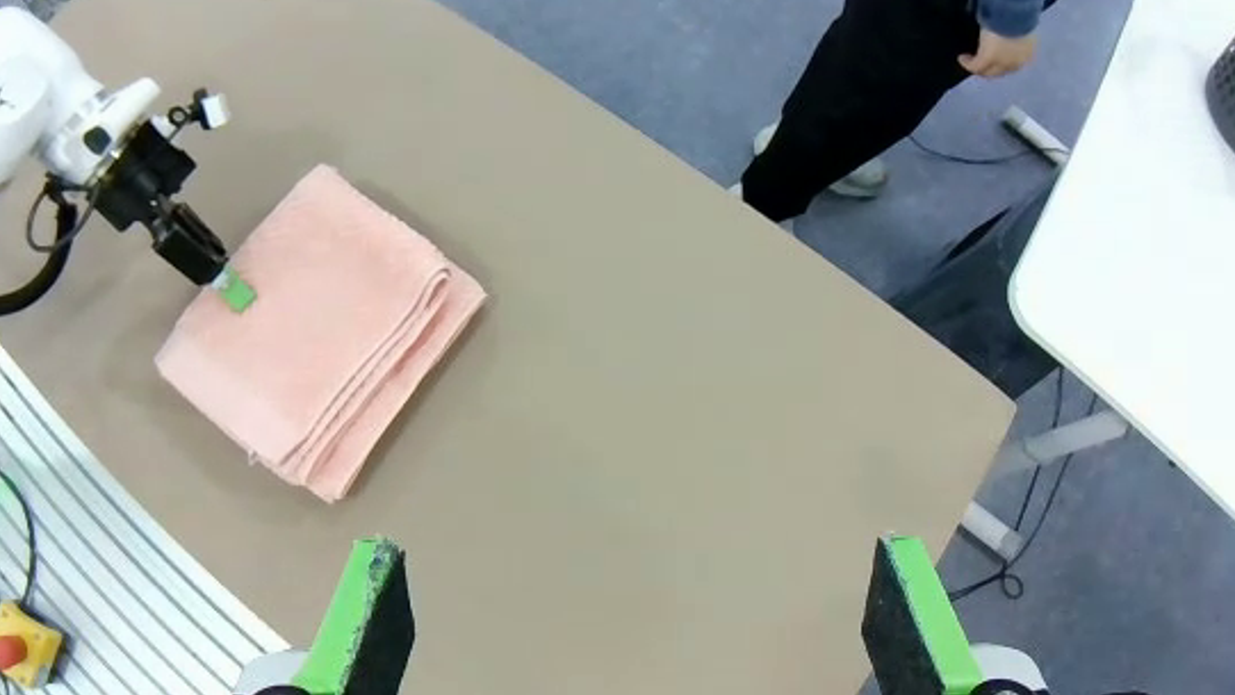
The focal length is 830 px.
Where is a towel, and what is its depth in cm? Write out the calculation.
Location: (329, 320)
Opposite edges: (235, 441), (400, 220)
Span in the image = √((400 − 235)² + (441 − 220)²) = 276 px
Real span ≈ 24.0 cm
Depth = focal length × real span ÷ span in the image = 830 × 24.0 ÷ 276 = 72.2 cm
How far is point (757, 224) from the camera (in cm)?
81.1
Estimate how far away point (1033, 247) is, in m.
0.84
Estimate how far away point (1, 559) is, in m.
0.78
